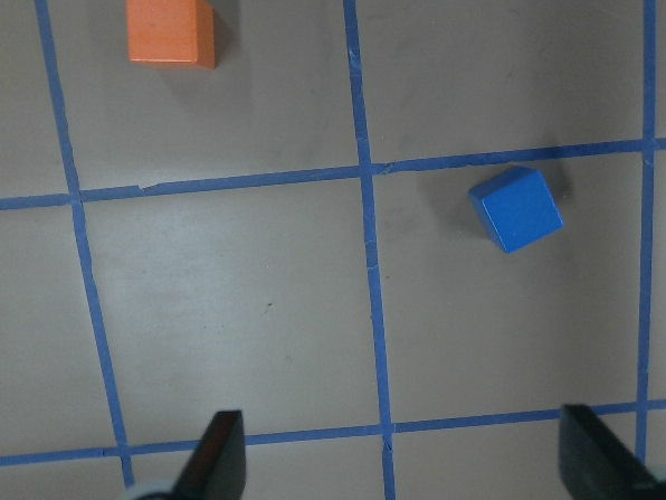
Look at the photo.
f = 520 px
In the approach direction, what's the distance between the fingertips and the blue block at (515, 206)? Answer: approx. 0.236 m
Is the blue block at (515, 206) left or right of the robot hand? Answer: right
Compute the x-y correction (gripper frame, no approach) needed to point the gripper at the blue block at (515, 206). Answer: right 0.104 m / up 0.051 m
